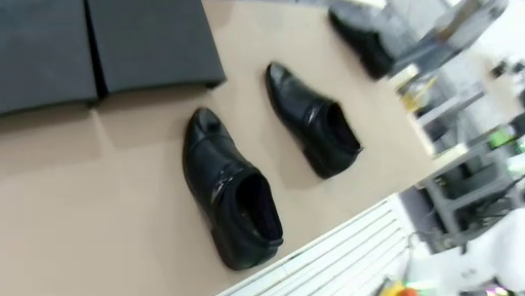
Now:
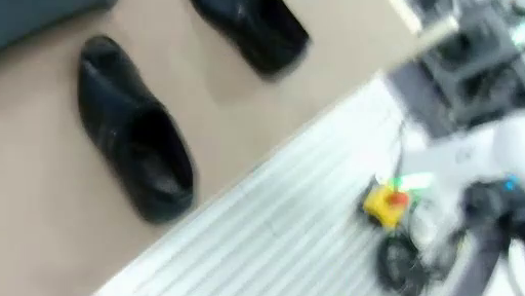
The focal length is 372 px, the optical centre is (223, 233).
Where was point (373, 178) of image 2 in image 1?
[386, 277]
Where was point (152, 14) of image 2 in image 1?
[241, 105]
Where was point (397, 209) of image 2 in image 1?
out of view
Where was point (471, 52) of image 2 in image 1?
[470, 182]
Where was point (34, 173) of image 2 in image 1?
[138, 204]
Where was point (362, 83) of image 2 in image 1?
[389, 193]
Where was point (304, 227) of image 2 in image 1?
out of view
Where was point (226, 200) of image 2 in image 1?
[270, 275]
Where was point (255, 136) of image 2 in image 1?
[310, 219]
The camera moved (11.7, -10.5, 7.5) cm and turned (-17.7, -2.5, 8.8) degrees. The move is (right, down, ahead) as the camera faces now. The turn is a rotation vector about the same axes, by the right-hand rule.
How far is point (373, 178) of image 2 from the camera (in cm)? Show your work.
Match in image 1: (386, 277)
Lens distortion: too large to triangulate
Depth by eye ≈ 79.9 cm
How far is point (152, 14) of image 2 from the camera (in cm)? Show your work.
Match in image 1: (241, 105)
Lens distortion: too large to triangulate
Depth by eye ≈ 49.3 cm
